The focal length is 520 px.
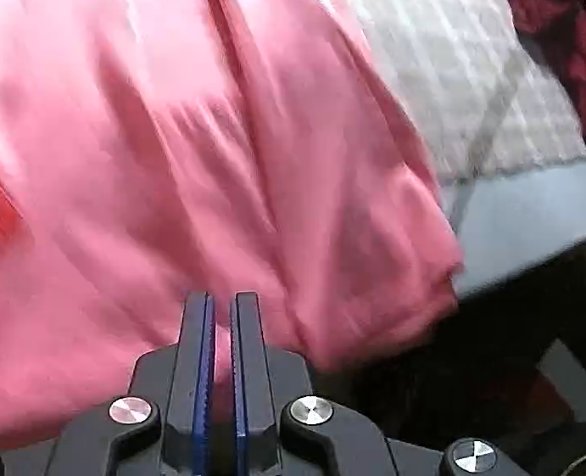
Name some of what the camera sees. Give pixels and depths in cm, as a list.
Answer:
- pink shirt (108, 69): 19.8 cm

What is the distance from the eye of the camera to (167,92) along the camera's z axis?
0.210 metres

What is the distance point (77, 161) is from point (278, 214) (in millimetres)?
87

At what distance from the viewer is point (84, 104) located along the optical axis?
188mm

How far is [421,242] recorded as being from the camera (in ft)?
0.860

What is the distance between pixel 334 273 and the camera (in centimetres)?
23.1

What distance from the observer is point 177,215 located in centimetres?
19.8

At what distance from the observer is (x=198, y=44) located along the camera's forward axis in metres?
0.227

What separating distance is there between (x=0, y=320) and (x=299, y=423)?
0.122 meters

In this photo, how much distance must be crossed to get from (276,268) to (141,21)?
4.91 inches

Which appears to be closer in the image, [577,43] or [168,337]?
[168,337]

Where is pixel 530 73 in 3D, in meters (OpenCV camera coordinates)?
(0.213, -0.136, 0.412)

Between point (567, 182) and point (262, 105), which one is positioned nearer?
point (262, 105)

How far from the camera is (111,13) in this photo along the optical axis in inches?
8.13

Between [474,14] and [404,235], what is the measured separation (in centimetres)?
24.7

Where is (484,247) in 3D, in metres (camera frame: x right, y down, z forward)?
(0.118, 0.008, 0.308)

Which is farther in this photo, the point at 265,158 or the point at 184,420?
the point at 265,158

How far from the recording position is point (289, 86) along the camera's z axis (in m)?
0.241
